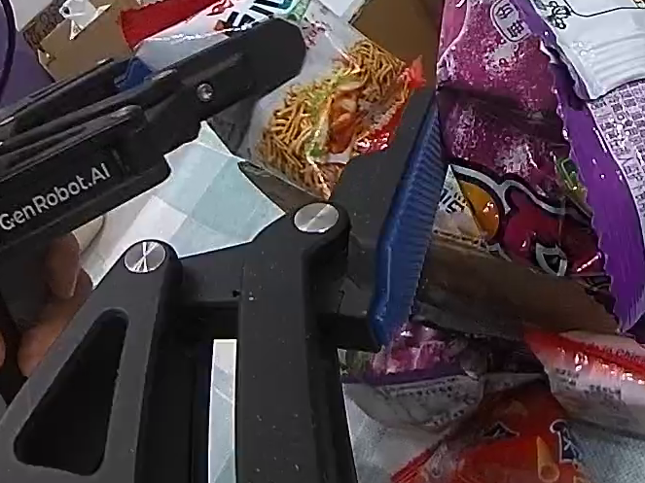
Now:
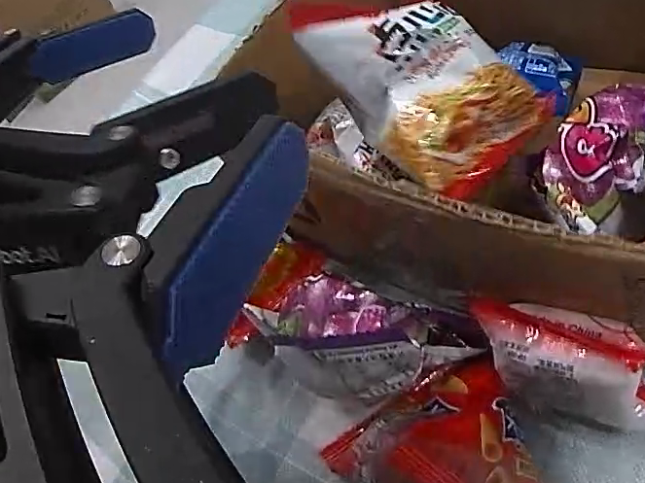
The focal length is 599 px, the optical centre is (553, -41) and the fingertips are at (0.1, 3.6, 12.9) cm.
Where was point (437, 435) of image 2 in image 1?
[496, 460]
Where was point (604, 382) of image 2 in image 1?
out of view
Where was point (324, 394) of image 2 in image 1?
[391, 426]
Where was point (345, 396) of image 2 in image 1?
[411, 427]
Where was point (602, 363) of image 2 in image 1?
out of view
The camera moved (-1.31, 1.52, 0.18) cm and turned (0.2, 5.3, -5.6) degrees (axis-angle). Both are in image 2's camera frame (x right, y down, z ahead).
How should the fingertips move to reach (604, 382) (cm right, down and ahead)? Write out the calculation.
Match in image 1: out of view, so can't triangulate
Depth by eye ≈ 16.1 cm
Right of the camera ≈ 1.7 cm
Down from the camera ≈ 14.0 cm
Offset = (right, down, depth) − fingertips = (1.7, 14.0, 16.1) − (0.1, 3.6, 12.9) = (1.6, 10.4, 3.2) cm
Between the fingers? no
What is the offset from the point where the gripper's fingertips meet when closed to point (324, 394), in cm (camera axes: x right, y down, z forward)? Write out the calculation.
Match in image 1: (391, 426)
Lens distortion: noticeable, but triangulation still works here
Without the rotation = (391, 426) rotated by (-0.2, -5.3, 5.6) degrees = (282, 424)
Parallax in x = 282 − 324 = -42 px
Pixels from centre = 282 − 553 = -271 px
Depth = (focal length × move right − pixels from centre × move ahead) ÷ parallax = (599 × (-1.31) − (-271) × 0.18) ÷ (-42) = (-784.69 − (-48.78)) ÷ (-42) = -735.91 ÷ (-42) = 17.5 cm
Right of the camera ≈ -9.0 cm
Down from the camera ≈ 17.0 cm
Offset = (right, down, depth) − fingertips = (-9.0, 17.0, 17.5) − (0.1, 3.6, 12.9) = (-9.1, 13.4, 4.6) cm
Between the fingers? no
